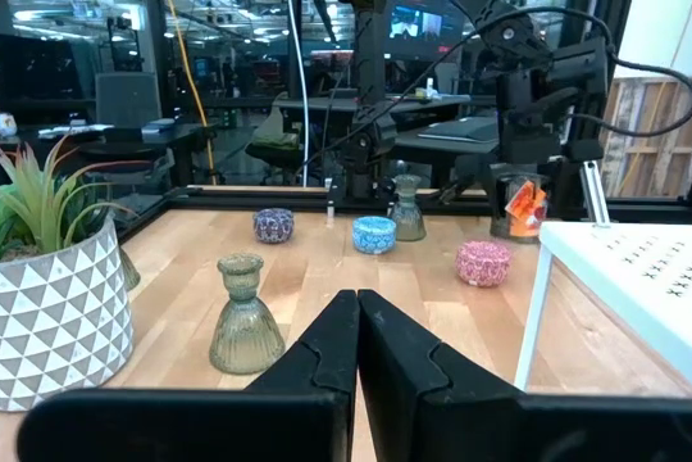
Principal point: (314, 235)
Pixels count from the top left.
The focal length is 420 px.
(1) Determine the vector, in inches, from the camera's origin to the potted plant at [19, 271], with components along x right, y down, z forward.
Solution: (-8.0, 1.0, 11.1)
